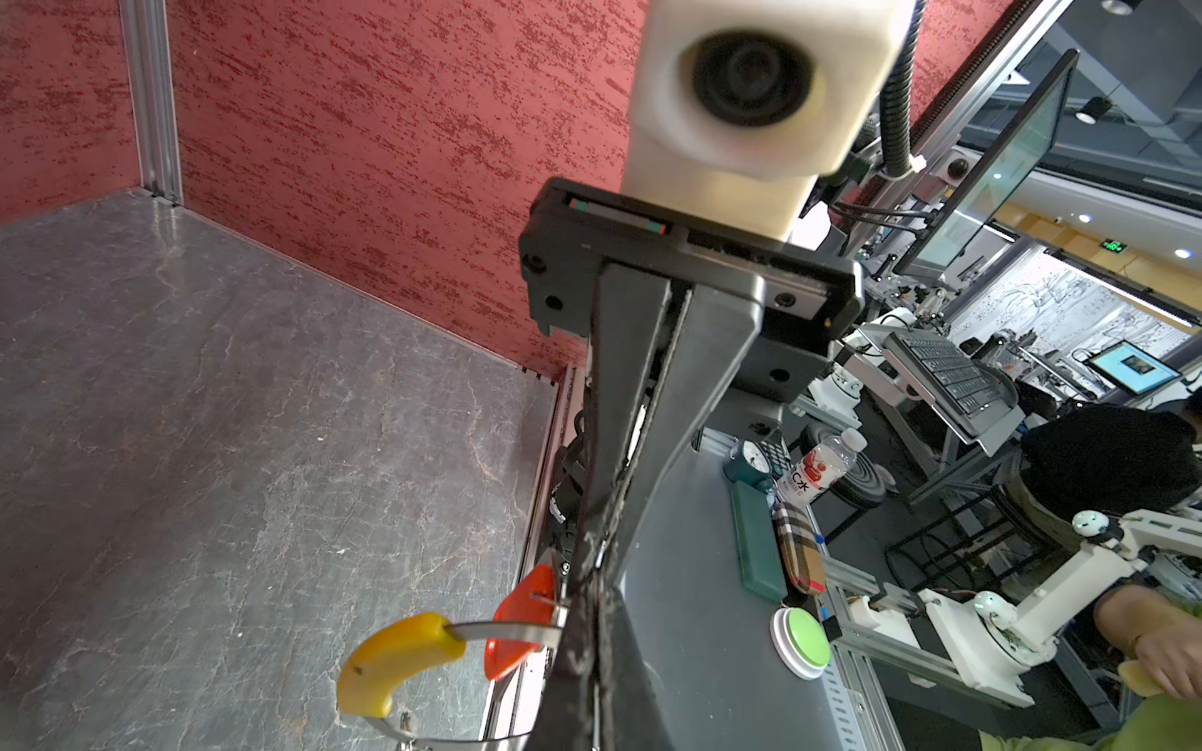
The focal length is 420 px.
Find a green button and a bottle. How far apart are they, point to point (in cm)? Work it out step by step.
Green button: pixel (807, 634), depth ≈ 61.3 cm
Bottle: pixel (824, 465), depth ≈ 78.0 cm
Offset across the image ≈ 22.6 cm
Depth offset = 78.0 − 61.3 = 16.7 cm
Distance = √(offset across the image² + depth offset²) = √(22.6² + 16.7²) = 28.1 cm
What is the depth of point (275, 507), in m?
0.44
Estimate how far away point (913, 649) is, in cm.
72.2
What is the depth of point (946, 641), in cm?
76.1
